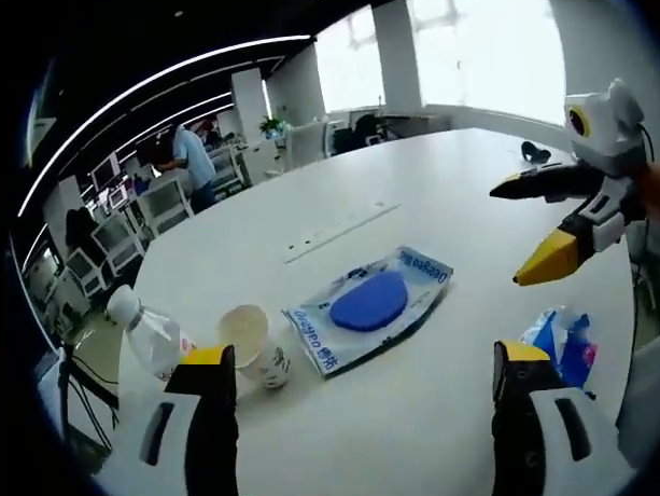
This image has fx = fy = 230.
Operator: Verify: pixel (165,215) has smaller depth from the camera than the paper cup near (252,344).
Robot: no
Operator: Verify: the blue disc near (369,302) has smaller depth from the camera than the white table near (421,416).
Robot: no
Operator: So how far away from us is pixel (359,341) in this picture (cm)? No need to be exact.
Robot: approximately 24 cm
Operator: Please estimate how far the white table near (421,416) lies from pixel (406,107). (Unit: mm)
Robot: approximately 3051 mm
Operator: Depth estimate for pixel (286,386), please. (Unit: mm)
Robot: approximately 222 mm
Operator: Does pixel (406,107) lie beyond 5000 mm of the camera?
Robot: no
